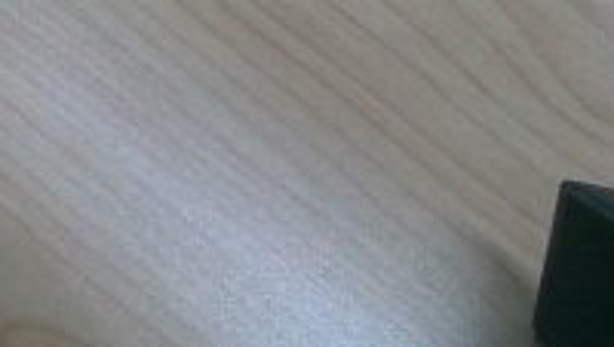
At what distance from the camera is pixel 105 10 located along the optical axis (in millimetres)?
121

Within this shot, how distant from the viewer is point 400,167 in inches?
4.58

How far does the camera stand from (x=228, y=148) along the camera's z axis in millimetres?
112

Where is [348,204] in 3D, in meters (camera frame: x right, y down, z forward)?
(0.006, 0.005, 0.111)

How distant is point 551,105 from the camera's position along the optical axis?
0.127 metres

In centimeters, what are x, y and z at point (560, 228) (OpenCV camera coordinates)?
(3.0, 0.7, 8.8)

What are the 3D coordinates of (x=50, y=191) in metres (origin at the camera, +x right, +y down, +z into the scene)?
(-0.042, 0.003, 0.103)

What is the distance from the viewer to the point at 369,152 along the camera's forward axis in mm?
117

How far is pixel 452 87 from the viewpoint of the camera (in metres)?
0.126

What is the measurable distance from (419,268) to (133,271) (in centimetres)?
4.4

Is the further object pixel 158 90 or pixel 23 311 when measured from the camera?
pixel 158 90

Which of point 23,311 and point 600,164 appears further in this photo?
point 600,164

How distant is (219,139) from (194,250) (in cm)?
2.0

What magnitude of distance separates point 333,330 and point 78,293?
39 mm

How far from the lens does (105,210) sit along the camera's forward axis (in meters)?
0.104

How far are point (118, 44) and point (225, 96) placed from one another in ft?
0.074

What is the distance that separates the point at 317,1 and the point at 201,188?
4.6 centimetres

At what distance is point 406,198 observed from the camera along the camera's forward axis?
114mm

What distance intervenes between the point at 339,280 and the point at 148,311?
0.029m

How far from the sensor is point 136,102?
4.47 inches
